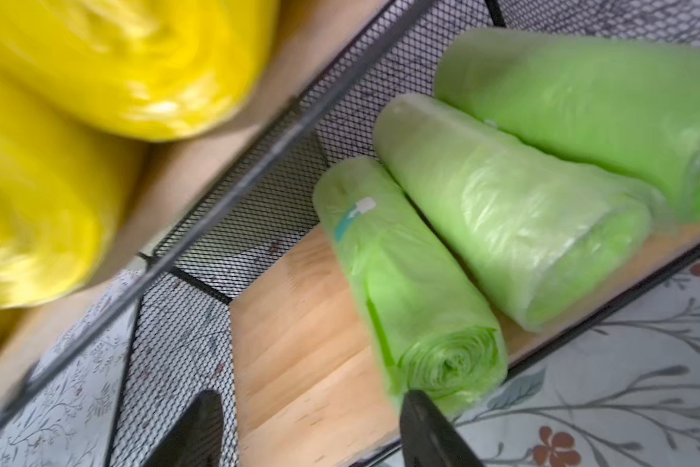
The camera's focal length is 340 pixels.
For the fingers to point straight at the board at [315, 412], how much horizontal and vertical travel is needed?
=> Right: 2 mm, down: 95 mm
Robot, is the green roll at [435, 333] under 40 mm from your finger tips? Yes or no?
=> No
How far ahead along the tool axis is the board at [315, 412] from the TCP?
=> 67 mm
